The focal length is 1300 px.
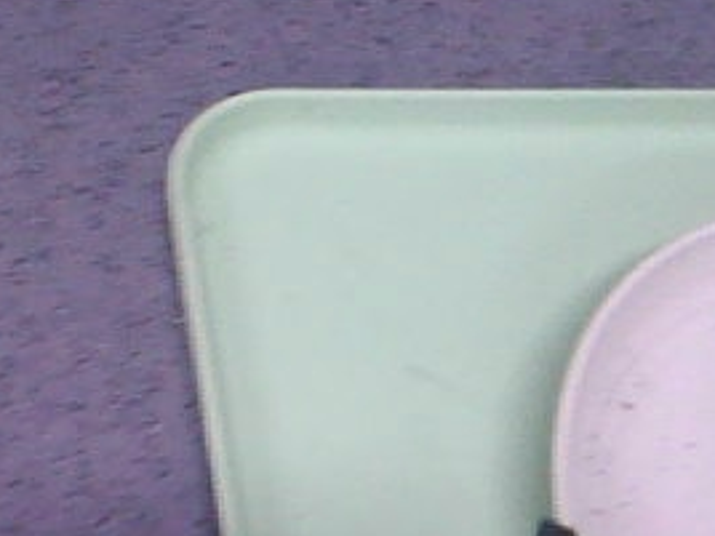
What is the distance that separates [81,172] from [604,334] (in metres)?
0.143

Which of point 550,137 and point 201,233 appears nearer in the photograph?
point 201,233

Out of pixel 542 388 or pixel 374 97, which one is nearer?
pixel 542 388

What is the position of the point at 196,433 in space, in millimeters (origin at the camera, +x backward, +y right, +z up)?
(-315, -39, -40)

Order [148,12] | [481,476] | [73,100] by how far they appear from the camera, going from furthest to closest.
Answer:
[148,12], [73,100], [481,476]

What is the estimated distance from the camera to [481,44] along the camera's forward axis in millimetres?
412

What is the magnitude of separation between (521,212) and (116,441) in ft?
0.442

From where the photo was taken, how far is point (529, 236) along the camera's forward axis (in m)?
0.370

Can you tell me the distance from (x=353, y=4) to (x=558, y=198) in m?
0.089

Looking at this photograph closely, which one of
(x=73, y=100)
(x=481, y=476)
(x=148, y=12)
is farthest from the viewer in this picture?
(x=148, y=12)

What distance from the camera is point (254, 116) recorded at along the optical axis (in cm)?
36.0

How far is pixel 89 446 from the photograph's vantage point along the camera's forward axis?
30.6 cm

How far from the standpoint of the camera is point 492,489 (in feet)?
1.065

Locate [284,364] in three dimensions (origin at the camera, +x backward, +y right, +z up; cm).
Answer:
(-32.9, -1.8, -2.4)

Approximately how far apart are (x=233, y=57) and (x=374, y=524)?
0.148 meters

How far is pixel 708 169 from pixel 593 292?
62mm

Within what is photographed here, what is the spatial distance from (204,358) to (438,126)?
11.2 cm

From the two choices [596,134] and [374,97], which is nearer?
[374,97]

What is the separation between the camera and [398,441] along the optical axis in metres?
0.325

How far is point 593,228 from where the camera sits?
377mm

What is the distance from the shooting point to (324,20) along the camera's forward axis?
0.401 meters

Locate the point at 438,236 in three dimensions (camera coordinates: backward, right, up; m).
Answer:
(-0.363, 0.022, 0.009)

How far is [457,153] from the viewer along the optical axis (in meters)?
0.380
